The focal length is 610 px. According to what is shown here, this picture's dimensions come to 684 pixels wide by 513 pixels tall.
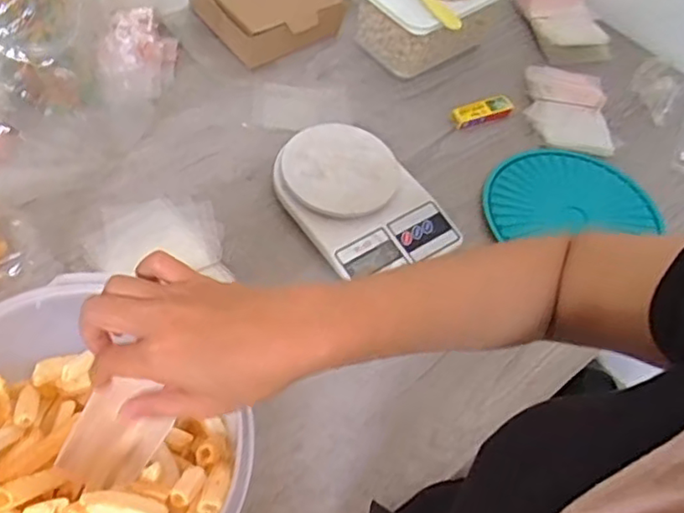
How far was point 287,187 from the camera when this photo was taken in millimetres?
697

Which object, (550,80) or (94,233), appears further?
(550,80)

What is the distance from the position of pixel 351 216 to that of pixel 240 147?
0.181m

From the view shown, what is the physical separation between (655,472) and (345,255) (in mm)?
451

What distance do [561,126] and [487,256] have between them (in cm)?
60.1

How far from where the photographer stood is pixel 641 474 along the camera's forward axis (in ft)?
0.794

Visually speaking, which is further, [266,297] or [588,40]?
[588,40]

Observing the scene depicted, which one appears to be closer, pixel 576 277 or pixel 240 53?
pixel 576 277

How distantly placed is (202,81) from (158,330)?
0.562 metres

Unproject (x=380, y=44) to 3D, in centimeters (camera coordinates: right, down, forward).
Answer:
(5.3, -29.7, 85.8)

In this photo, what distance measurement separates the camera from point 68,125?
0.644m

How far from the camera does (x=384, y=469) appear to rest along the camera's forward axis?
570 millimetres

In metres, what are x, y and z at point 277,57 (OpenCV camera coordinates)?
(-0.092, -0.278, 0.840)

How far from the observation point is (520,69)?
38.05 inches

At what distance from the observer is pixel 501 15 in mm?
930

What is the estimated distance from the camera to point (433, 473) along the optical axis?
575 millimetres

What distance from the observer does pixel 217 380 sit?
312 millimetres

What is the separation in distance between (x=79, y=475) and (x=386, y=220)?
1.396 ft

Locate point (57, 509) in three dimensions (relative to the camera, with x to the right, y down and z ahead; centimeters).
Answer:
(-16.7, 14.9, 34.4)

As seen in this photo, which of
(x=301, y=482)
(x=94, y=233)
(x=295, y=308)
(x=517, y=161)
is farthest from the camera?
(x=517, y=161)

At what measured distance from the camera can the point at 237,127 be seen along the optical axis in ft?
2.535

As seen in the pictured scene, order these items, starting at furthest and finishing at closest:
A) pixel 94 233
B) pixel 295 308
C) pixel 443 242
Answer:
pixel 443 242 > pixel 94 233 > pixel 295 308

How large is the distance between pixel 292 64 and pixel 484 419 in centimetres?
54.4
